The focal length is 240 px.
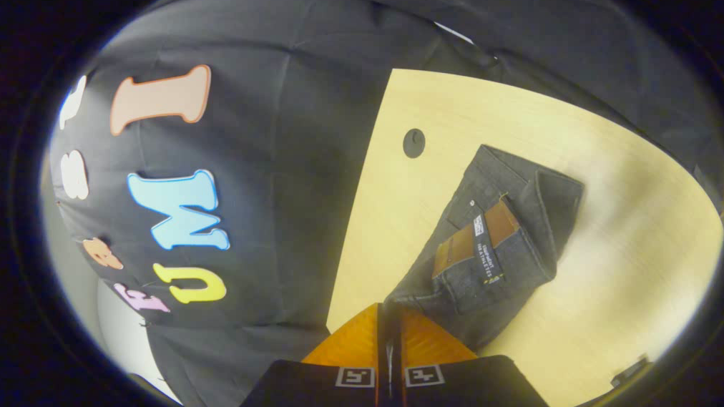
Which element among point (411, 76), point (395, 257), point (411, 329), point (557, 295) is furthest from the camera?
point (395, 257)

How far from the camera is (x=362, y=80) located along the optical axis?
1.667ft

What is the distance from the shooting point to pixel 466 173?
0.297 metres

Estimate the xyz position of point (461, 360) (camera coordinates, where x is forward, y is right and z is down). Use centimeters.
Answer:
(6.3, 3.7, 7.0)

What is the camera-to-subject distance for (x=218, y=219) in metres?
0.577

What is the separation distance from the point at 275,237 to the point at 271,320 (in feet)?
2.511

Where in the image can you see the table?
(642, 265)

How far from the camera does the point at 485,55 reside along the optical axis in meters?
0.462

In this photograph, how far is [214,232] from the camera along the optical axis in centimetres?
59.9

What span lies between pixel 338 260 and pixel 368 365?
2.845 ft

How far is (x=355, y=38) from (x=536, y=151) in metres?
0.485

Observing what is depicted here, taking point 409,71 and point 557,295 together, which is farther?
point 409,71

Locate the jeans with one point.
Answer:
[499,229]

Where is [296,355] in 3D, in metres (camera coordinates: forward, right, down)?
(1.111, -0.451, 1.088)

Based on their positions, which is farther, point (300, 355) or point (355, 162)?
point (300, 355)

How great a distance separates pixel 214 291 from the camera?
0.763 m

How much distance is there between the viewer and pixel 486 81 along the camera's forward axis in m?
0.246

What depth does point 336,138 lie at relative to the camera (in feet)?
1.925

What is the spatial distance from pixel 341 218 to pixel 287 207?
194mm
